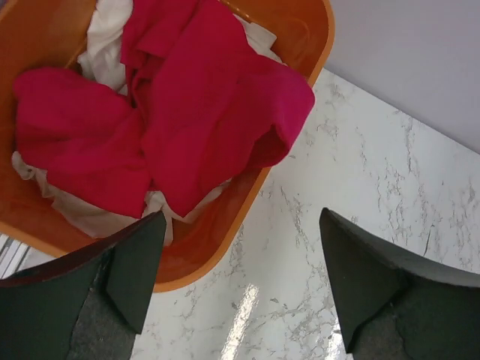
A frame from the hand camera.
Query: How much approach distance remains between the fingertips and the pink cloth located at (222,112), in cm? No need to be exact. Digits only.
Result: 17
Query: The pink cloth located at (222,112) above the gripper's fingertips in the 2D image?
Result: yes
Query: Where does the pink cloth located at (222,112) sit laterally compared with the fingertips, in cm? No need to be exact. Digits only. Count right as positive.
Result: -2
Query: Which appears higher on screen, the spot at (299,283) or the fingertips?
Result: the fingertips
